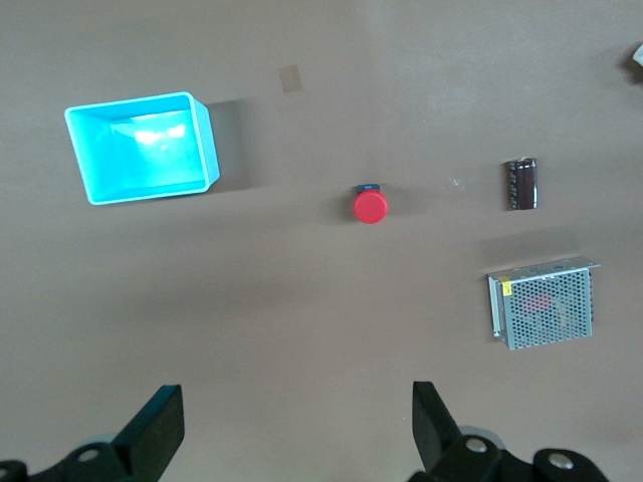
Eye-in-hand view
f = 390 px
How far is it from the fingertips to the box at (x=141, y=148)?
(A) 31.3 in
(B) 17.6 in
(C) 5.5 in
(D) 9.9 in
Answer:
B
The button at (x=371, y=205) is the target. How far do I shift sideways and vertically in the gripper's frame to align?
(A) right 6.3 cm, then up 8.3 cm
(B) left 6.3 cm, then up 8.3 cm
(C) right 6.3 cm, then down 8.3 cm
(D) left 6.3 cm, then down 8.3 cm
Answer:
A
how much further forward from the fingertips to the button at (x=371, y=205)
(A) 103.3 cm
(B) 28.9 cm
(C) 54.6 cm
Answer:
B
